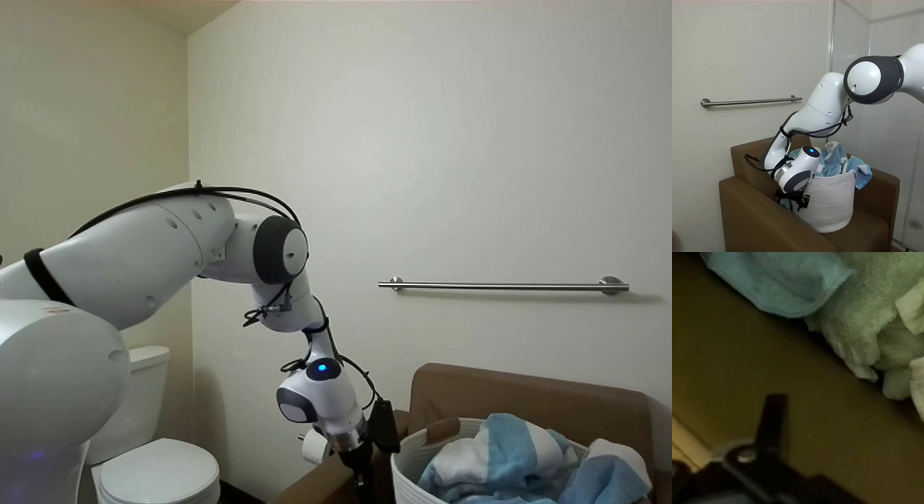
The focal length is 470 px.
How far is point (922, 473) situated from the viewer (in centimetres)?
26.4

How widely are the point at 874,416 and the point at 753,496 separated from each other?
0.203 m

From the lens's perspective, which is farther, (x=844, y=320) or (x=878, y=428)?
(x=844, y=320)

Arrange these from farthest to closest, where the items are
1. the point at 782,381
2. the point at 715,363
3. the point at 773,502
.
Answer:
the point at 782,381, the point at 715,363, the point at 773,502

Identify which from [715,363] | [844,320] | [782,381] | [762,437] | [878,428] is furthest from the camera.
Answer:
[844,320]

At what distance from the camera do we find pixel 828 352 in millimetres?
366

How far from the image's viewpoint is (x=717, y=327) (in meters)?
0.262

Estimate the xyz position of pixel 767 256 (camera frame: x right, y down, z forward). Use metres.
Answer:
(-0.022, -0.089, 0.340)

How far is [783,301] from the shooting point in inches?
13.42

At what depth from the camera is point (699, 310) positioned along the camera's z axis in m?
0.267

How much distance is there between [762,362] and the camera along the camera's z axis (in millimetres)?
256

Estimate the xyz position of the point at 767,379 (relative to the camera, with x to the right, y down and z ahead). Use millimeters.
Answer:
(-16, 1, 239)

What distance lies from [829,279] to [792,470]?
0.213 m

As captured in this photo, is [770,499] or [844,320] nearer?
[770,499]

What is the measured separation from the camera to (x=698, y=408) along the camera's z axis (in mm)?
178

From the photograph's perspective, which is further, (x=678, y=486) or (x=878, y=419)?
(x=878, y=419)

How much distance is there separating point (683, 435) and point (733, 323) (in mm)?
132

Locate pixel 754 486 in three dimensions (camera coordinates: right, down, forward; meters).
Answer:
(-0.010, 0.024, 0.105)

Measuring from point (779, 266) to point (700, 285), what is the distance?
0.060 meters

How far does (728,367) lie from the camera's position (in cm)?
22.5

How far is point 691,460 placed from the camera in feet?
0.525

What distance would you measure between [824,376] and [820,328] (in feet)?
0.218

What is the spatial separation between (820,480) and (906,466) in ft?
0.559
